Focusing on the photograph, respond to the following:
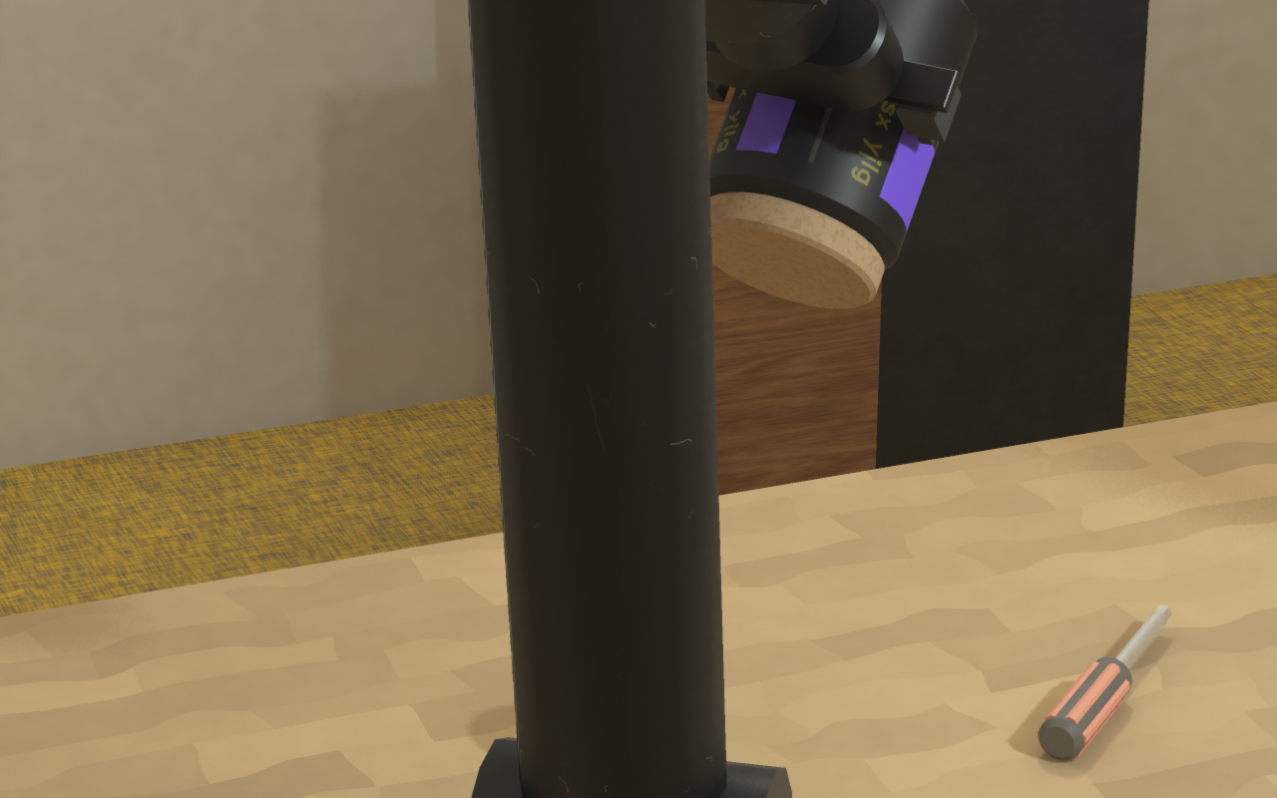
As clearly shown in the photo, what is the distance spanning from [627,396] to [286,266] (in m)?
3.267

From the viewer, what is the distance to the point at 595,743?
120.2 cm

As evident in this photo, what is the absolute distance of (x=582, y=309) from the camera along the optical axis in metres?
1.112

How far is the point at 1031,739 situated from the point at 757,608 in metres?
0.190

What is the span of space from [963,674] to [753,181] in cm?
40.6

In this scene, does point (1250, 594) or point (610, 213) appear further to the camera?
point (1250, 594)

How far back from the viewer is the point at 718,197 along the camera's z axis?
152.7 cm

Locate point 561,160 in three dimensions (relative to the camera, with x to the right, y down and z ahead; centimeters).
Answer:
(-2.3, -7.0, 108.4)

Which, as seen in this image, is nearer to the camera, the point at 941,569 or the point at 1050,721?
the point at 1050,721

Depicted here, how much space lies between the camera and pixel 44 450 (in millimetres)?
4329

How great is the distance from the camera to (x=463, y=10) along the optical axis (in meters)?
4.338

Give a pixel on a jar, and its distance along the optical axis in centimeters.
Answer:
(827,177), 150.9 centimeters

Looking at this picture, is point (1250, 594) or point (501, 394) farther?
point (1250, 594)

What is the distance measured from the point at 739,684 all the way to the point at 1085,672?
6.67 inches

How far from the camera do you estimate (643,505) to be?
1.153m

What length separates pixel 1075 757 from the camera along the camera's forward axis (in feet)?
5.734

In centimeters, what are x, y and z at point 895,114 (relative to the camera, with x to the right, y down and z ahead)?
(10.5, -11.7, 152.5)

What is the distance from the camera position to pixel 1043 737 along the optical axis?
174.6 centimetres
